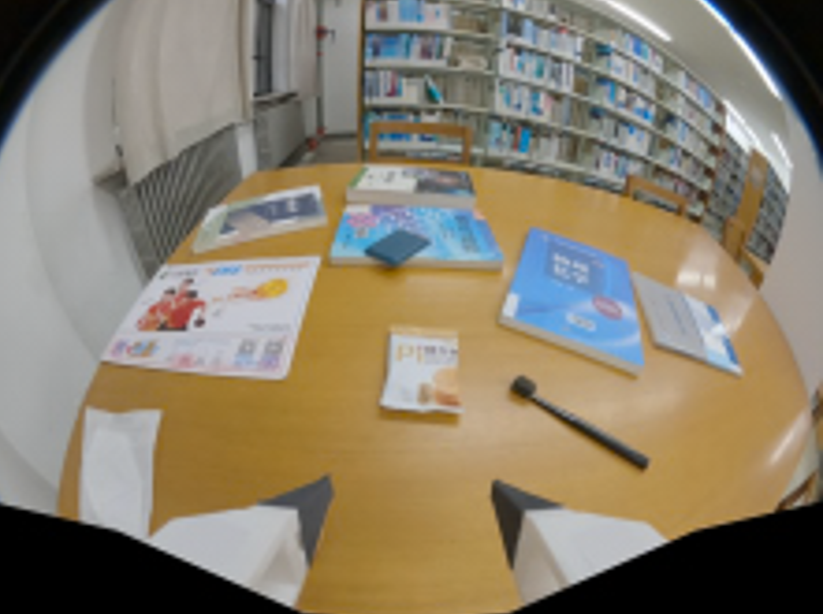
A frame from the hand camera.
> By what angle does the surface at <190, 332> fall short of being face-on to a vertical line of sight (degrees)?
0 deg.
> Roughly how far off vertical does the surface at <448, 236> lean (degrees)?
89 deg.
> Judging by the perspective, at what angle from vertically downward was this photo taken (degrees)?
49 deg.
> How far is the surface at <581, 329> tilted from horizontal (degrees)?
0 deg.
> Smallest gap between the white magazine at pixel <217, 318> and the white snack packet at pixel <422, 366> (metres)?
0.104 meters.
